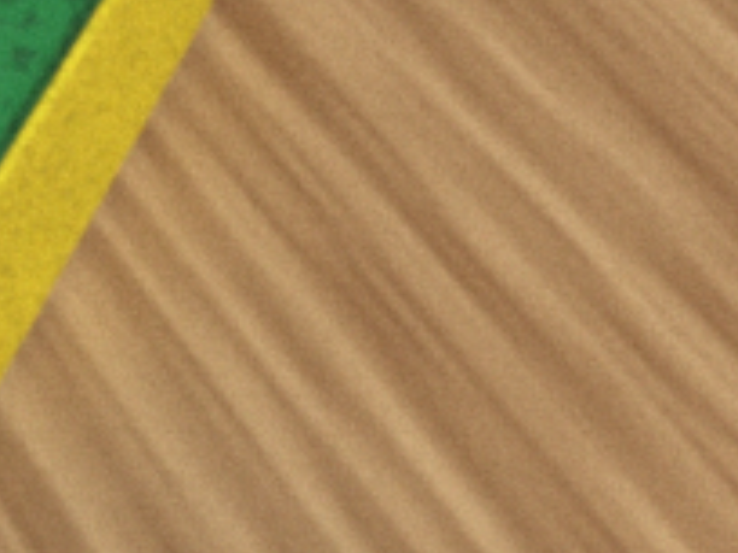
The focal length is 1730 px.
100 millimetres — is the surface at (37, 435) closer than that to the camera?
nope

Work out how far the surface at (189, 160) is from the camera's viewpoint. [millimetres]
297

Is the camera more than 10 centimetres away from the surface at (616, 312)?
yep

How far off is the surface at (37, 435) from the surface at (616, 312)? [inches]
3.5

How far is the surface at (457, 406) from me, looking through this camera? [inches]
10.4

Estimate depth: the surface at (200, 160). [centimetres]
29.7

